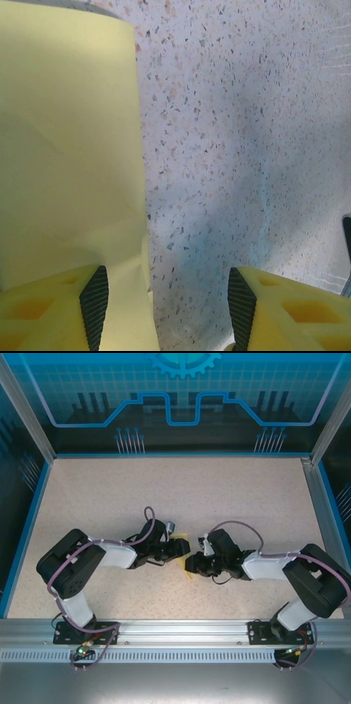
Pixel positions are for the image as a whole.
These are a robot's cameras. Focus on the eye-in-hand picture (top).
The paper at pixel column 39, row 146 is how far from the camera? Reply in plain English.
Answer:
From the viewpoint of this photo, the paper at pixel column 39, row 146 is 7.6 cm away.
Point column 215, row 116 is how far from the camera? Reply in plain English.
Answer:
From the viewpoint of this photo, point column 215, row 116 is 14.7 cm away.
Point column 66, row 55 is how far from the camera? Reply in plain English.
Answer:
From the viewpoint of this photo, point column 66, row 55 is 7.8 cm away.
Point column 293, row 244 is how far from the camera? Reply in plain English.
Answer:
From the viewpoint of this photo, point column 293, row 244 is 26.2 cm away.
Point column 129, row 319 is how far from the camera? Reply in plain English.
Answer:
From the viewpoint of this photo, point column 129, row 319 is 11.2 cm away.
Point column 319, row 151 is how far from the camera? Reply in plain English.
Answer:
From the viewpoint of this photo, point column 319, row 151 is 30.4 cm away.
